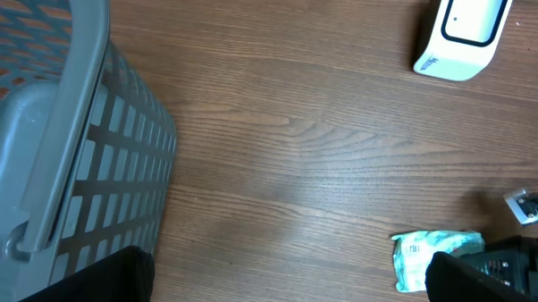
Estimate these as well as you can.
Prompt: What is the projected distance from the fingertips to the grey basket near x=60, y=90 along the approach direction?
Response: Roughly 2.6 in.

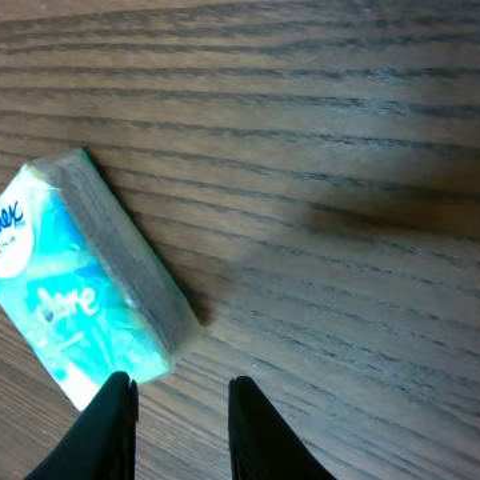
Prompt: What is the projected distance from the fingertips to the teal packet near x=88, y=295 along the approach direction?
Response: Roughly 1.3 in.

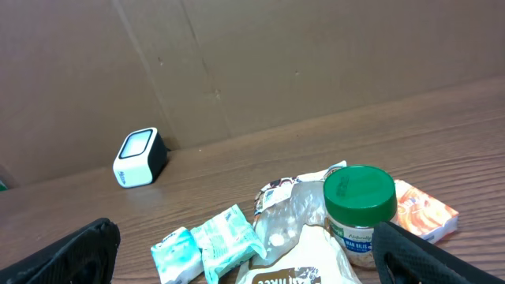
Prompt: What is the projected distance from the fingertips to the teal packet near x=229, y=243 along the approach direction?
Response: Roughly 6.1 in.

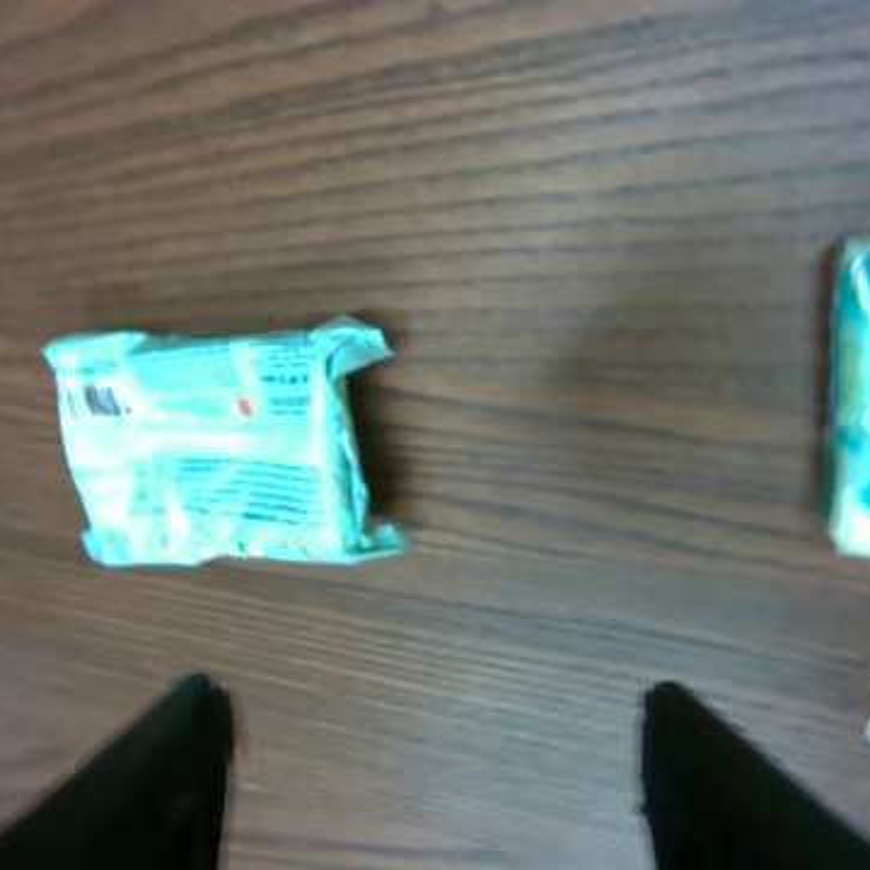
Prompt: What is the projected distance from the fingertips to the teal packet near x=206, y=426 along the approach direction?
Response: Roughly 5.3 in.

